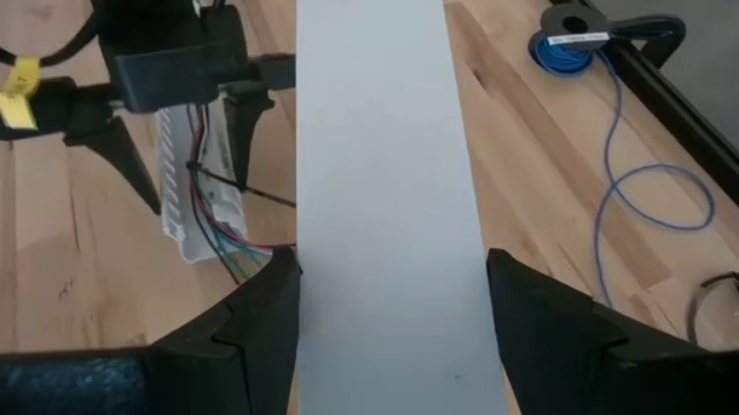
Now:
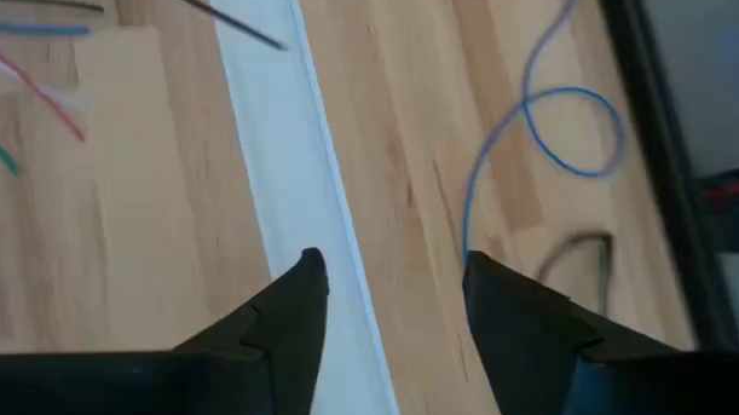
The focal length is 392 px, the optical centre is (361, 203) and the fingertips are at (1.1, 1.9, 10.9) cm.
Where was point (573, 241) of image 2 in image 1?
[706, 285]
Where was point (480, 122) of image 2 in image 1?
[584, 209]
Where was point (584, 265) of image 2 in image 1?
[726, 304]
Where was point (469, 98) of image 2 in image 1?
[569, 193]
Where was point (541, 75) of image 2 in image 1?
[617, 162]
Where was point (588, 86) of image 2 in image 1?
[661, 161]
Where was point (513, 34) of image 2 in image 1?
[584, 140]
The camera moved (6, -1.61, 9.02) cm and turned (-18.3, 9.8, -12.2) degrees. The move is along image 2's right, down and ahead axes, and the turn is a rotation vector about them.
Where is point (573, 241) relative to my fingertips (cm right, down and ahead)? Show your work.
In image 1: (706, 285)
Lens distortion: small, but the parallax is too slight for a reliable depth
Depth ≈ 26.8 cm
Right of the camera = (x - centre x) × depth / focal length = (573 - 361) × 26.8 / 392 = 14.5 cm
Down from the camera = (y - centre y) × depth / focal length = (241 - 203) × 26.8 / 392 = 2.6 cm
From the fingertips = (right, down, depth) - fingertips = (14.5, 2.6, 26.8) - (1.1, 1.9, 10.9) = (13.4, 0.7, 15.9) cm
Between the fingers? no
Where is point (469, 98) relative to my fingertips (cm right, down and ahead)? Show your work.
In image 1: (569, 193)
Lens distortion: small
Corrected for the turn = (569, 193) rotated by (18.3, -9.8, 12.2) degrees = (507, 106)
Parallax in x = 507 - 469 = 38 px
Pixels from centre = 507 - 361 = 146 px
Depth = (focal length × move right - pixels from centre × move ahead) / parallax = (392 × 6 - 146 × 9.02) / 38 = (2352 - 1316.92) / 38 = 1035.08 / 38 = 27.2 cm
Right of the camera = (x - centre x) × depth / focal length = (469 - 361) × 27.2 / 392 = 7.5 cm
Down from the camera = (y - centre y) × depth / focal length = (98 - 203) × 27.2 / 392 = -7.3 cm
From the fingertips = (right, down, depth) - fingertips = (7.5, -7.3, 27.2) - (1.1, 1.9, 10.9) = (6.4, -9.2, 16.3) cm
Between the fingers? no
